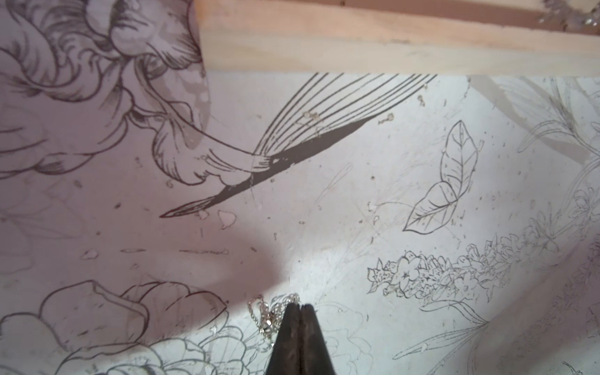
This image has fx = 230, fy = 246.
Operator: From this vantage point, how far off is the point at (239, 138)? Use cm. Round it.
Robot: 9
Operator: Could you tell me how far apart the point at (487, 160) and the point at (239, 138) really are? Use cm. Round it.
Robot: 15
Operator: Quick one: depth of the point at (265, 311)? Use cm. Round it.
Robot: 11
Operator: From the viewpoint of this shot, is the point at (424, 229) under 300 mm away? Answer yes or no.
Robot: Yes
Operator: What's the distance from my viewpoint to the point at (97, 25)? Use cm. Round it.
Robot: 7
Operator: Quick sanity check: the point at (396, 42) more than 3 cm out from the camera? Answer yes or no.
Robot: Yes
